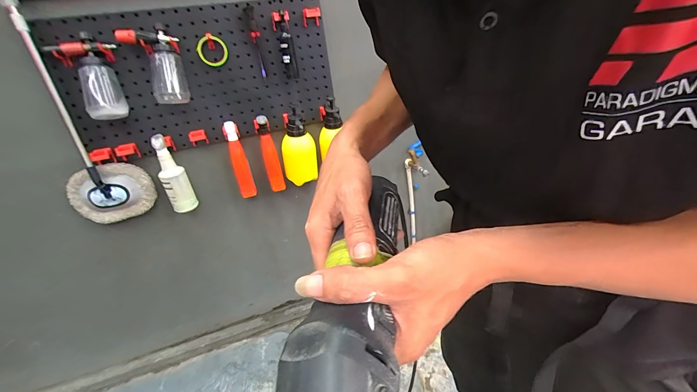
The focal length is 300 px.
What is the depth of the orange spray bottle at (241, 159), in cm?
112.3
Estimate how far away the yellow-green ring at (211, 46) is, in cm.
99.3
